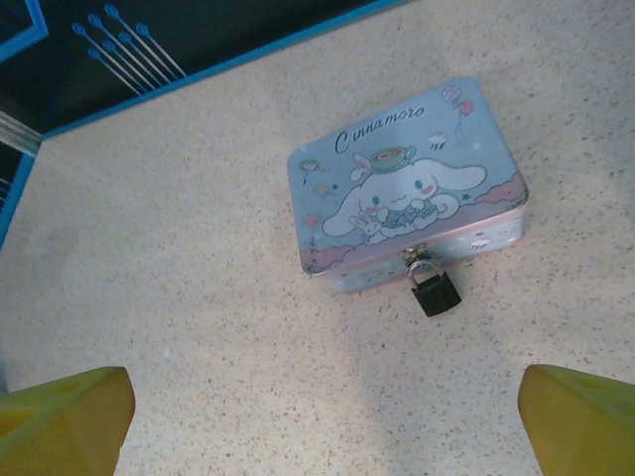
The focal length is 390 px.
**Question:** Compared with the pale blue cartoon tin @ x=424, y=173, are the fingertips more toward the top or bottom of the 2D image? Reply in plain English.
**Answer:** The fingertips are nearer the bottom of the 2D image than the pale blue cartoon tin @ x=424, y=173.

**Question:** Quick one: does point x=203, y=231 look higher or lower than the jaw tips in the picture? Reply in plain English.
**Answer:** Point x=203, y=231 is higher in the picture.

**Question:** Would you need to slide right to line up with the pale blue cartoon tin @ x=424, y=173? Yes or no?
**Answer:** yes

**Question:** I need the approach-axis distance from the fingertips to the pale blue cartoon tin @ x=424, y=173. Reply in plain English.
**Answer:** Measured along the approach axis, the fingertips are short of the pale blue cartoon tin @ x=424, y=173 by 0.223 m.

